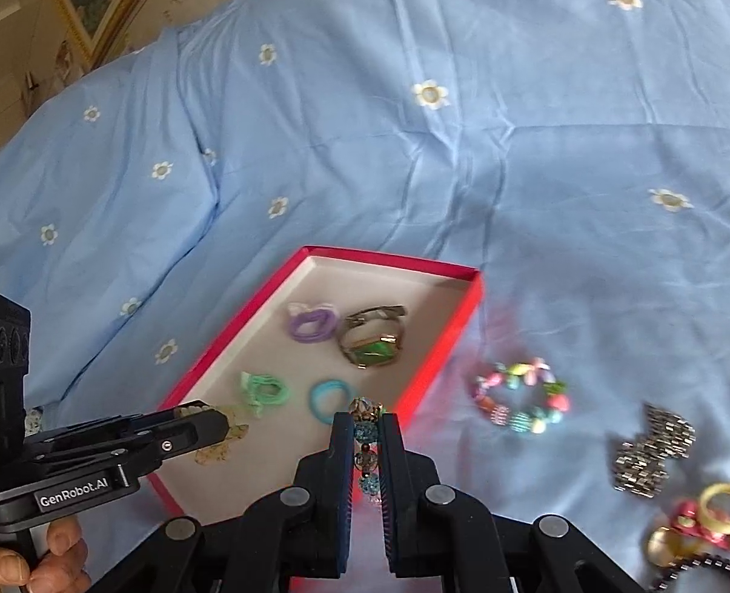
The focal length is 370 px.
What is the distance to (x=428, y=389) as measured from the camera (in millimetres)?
258

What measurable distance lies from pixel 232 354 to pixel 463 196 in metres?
0.32

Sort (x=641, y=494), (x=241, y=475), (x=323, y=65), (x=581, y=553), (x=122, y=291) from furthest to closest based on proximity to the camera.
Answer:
1. (x=122, y=291)
2. (x=323, y=65)
3. (x=241, y=475)
4. (x=641, y=494)
5. (x=581, y=553)

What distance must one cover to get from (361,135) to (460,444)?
0.46 m

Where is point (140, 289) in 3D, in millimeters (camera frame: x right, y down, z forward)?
(-438, -22, 635)

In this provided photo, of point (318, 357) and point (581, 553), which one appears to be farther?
point (318, 357)

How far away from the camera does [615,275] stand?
249 millimetres

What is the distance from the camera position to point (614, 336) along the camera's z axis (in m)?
0.22

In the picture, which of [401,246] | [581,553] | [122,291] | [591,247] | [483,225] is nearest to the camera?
[581,553]

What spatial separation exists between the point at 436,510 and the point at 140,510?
297 mm

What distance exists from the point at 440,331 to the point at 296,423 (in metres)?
0.13

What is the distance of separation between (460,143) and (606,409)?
0.38 meters

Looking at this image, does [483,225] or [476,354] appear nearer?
[476,354]

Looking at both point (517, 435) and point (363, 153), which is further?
point (363, 153)

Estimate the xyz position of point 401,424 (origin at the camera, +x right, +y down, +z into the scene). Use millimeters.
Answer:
(24, 82, 230)

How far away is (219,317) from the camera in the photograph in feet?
1.52

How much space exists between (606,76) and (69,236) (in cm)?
95.9

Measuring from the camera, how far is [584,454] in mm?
175

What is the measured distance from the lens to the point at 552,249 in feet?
0.99

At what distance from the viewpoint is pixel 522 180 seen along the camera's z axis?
0.39 metres

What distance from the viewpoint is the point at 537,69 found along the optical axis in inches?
14.78

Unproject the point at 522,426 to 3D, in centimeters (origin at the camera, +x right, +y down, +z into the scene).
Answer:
(9.7, 7.7, 20.3)

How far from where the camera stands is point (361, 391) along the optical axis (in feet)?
0.90
